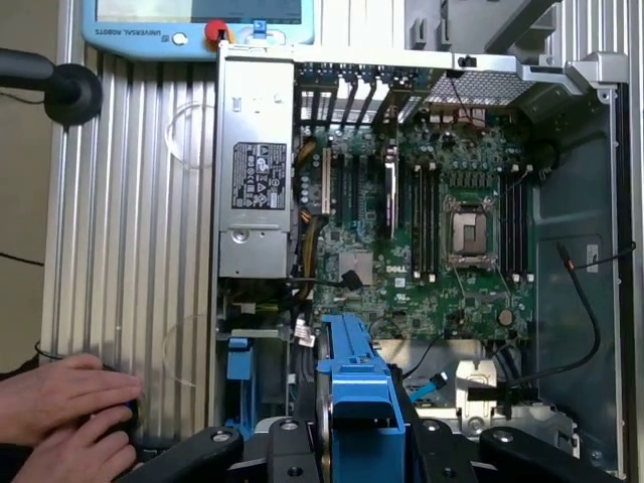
**Question:** Which one is more distant from the lens: the open computer case seen at 578,170 or the ribbed metal table seen at 132,220?
**Answer:** Looks like the ribbed metal table.

**Question:** How much distance separates the camera from the blue teach pendant seen at 200,39 in meters?
**Answer:** Depth: 0.506 m.

**Question:** What's the z-distance of the surface at 565,292 from the camera in meters?
**Answer:** Roughly 0.473 m.

**Question:** Of the surface at 458,112 and the surface at 237,81, which lies nearer to the camera?
**Answer:** the surface at 237,81

**Question:** How much more remote from the camera is the surface at 562,358 than the surface at 598,283 in meters?
**Answer:** It's 0.064 m farther away.

